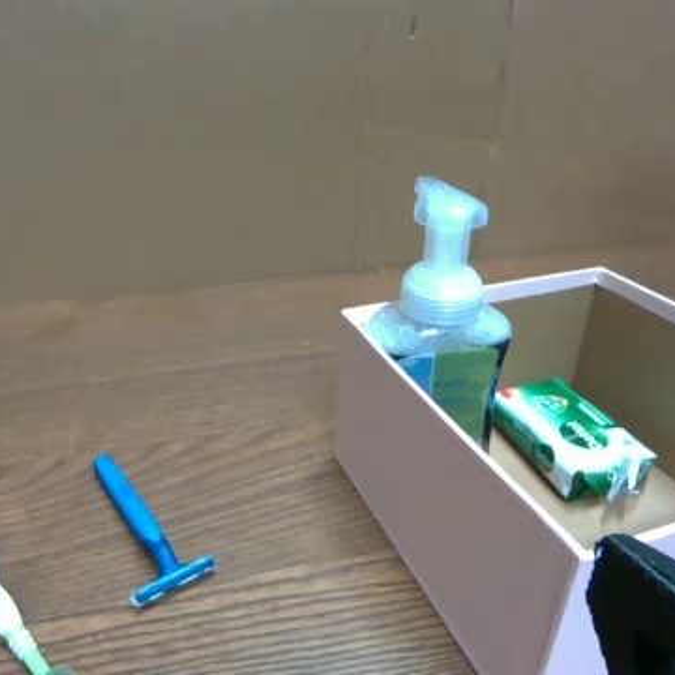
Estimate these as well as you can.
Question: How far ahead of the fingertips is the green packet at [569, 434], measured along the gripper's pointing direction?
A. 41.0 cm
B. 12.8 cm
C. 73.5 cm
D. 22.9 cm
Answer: D. 22.9 cm

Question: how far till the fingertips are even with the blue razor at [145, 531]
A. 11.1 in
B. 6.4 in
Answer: B. 6.4 in

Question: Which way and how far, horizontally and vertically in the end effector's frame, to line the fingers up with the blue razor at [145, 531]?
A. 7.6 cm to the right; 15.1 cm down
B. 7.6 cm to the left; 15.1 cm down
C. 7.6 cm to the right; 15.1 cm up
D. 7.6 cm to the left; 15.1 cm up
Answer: B. 7.6 cm to the left; 15.1 cm down

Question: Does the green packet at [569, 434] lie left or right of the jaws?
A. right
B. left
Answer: A. right

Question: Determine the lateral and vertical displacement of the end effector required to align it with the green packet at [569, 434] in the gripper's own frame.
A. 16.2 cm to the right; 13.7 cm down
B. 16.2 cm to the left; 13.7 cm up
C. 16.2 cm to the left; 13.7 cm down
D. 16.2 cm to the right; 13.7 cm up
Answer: A. 16.2 cm to the right; 13.7 cm down

